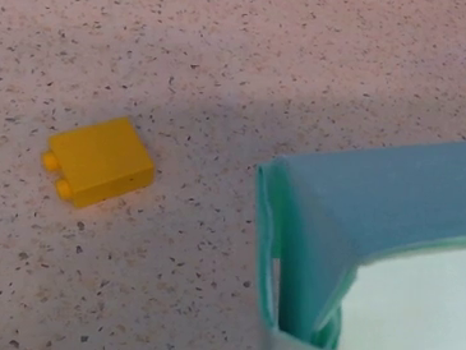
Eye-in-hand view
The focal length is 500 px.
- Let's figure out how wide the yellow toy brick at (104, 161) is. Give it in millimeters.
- The physical width of the yellow toy brick at (104, 161) comes out to 39 mm.
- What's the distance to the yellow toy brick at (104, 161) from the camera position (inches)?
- Along the camera's viewing axis, the yellow toy brick at (104, 161) is 8.9 in out.
